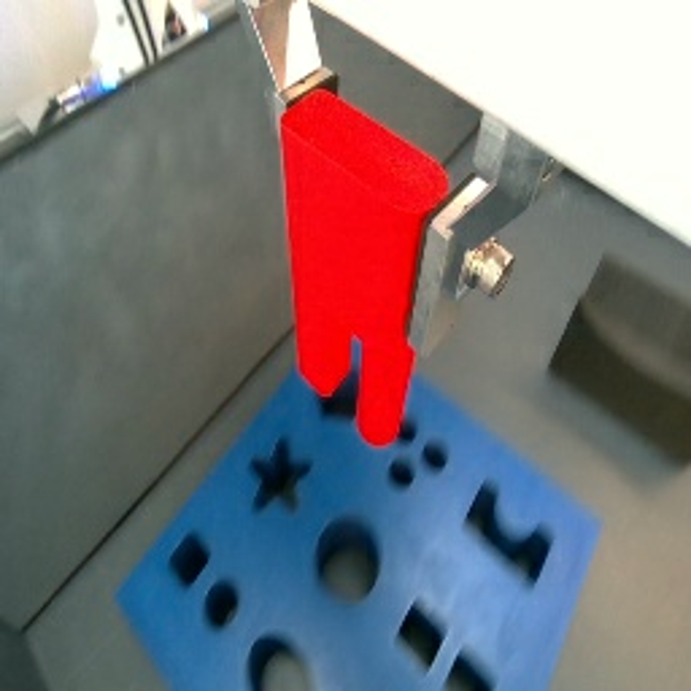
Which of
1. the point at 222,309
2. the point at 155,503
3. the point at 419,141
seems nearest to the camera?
the point at 155,503

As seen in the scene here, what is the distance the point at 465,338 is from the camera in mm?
416

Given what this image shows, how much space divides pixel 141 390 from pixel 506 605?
0.970 feet

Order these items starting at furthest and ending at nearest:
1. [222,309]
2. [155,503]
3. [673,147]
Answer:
[222,309], [155,503], [673,147]

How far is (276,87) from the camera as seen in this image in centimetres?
13.0

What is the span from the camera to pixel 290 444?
316 millimetres

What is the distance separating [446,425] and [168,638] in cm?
21.5

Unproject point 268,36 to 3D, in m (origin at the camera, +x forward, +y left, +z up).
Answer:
(0.123, 0.020, 0.069)

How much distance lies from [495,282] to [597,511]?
30.0cm

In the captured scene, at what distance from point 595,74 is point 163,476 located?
1.217ft

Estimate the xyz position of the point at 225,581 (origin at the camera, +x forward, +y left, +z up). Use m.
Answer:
(0.275, 0.073, -0.114)

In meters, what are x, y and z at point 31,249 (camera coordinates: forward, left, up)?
(0.308, 0.225, 0.055)

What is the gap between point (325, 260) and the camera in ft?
0.472

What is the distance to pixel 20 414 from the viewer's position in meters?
0.304

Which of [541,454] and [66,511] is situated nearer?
[66,511]

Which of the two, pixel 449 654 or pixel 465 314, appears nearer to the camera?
pixel 449 654

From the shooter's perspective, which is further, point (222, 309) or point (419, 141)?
point (419, 141)

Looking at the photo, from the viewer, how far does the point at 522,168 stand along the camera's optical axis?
9.3cm

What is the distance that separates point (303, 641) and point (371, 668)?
1.64 inches

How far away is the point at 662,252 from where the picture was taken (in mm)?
459

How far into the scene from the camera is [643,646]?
28.8 cm

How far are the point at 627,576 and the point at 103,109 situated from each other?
0.484 metres

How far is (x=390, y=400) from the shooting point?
0.166m
